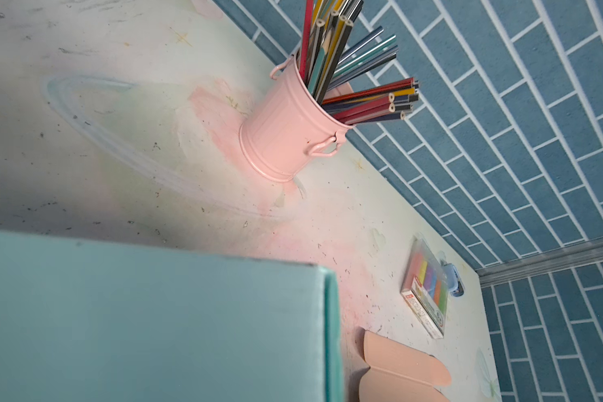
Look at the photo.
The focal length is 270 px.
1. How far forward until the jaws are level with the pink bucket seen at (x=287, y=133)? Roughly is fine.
0.24 metres
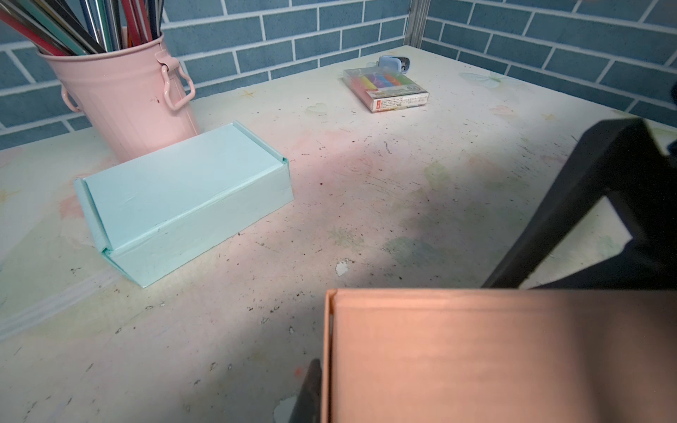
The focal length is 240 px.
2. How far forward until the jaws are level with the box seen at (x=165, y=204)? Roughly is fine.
0.12 metres
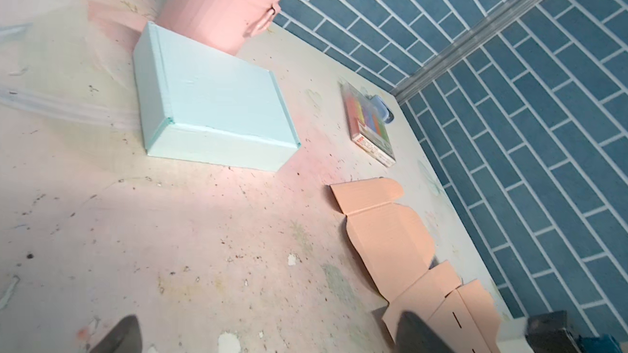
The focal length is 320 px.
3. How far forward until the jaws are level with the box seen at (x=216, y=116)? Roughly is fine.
0.20 metres
